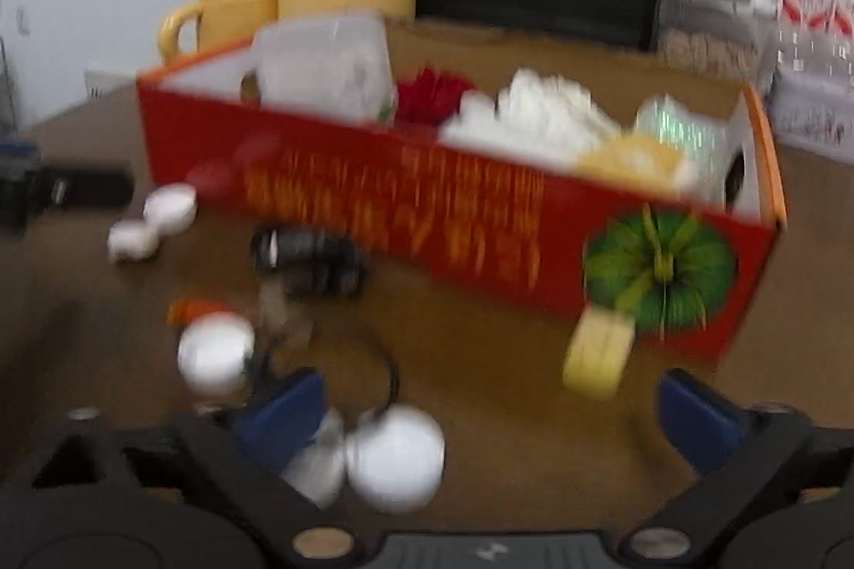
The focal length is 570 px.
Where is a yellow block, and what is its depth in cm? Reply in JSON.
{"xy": [598, 352], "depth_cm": 21.0}
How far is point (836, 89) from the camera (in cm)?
47.2
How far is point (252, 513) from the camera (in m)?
0.060
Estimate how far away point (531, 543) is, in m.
0.056
